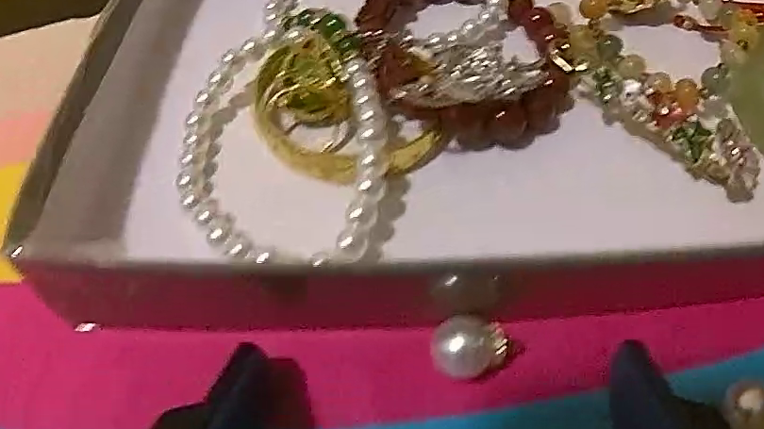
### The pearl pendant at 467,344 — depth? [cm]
Approx. 12.0 cm.

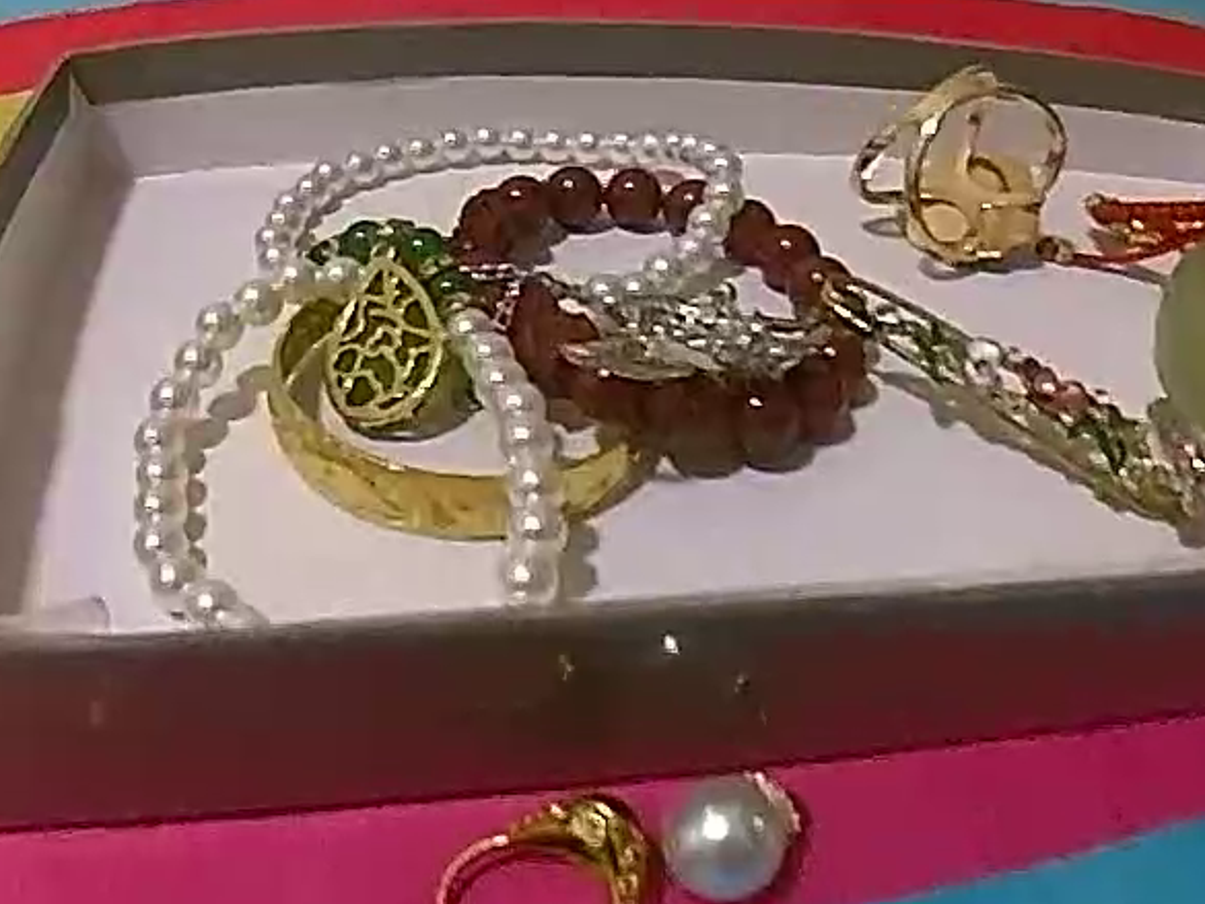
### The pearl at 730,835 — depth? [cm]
Approx. 13.6 cm.

